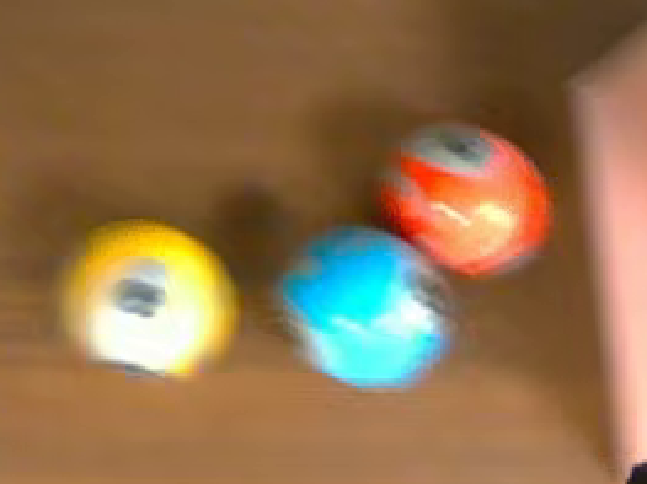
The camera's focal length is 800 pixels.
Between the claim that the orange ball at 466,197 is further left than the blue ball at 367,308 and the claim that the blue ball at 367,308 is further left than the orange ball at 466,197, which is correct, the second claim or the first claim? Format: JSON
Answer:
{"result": "the second claim"}
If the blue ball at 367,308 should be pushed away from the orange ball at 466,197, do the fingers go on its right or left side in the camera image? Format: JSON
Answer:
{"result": "right"}
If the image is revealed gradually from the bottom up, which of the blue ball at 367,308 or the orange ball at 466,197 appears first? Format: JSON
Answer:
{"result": "the blue ball"}
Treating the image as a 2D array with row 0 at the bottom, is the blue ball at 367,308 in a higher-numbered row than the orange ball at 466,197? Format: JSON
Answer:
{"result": "no"}
